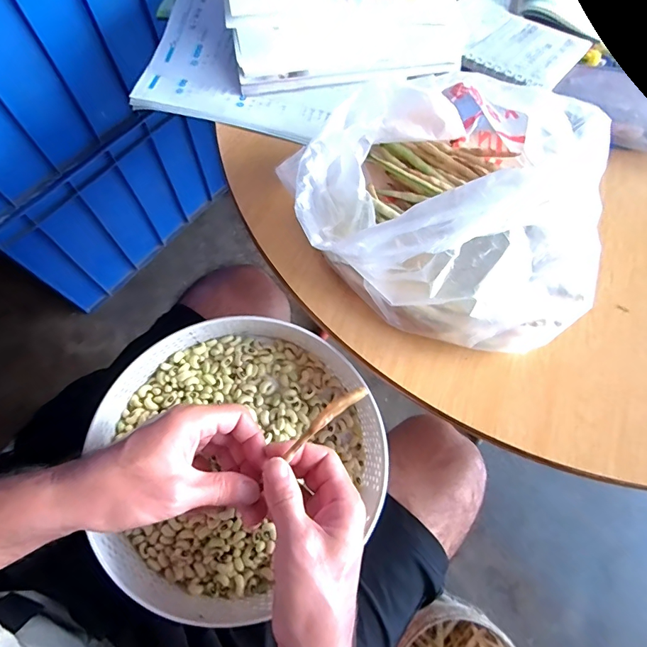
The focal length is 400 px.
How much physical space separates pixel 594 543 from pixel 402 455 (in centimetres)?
63.7

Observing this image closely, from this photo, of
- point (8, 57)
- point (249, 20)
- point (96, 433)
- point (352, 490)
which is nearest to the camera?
point (352, 490)

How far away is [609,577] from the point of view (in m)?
0.768

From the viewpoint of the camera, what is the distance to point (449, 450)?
403 mm

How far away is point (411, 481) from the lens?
1.263 feet

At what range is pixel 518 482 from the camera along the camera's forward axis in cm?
79.5

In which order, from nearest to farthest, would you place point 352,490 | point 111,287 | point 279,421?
point 352,490, point 279,421, point 111,287

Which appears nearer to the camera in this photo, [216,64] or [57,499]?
[57,499]

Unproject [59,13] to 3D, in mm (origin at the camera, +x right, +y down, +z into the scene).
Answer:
(-357, -419, 542)

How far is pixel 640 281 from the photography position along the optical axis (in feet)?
1.303

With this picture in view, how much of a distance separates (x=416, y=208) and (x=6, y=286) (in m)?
1.024

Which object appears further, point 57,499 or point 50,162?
point 50,162

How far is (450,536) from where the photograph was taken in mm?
382

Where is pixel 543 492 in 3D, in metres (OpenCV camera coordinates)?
(0.427, 0.328, 0.779)

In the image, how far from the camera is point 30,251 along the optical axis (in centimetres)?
70.1

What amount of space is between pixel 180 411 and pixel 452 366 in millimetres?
221

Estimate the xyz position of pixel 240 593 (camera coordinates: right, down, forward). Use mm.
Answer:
(-69, 225, 335)

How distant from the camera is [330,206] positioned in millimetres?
336

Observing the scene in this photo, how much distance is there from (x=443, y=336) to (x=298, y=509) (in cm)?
17.4

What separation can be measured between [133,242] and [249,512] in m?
0.773

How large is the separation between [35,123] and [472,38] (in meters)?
0.620

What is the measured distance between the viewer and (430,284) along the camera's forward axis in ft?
0.934

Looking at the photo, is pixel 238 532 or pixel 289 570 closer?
pixel 289 570
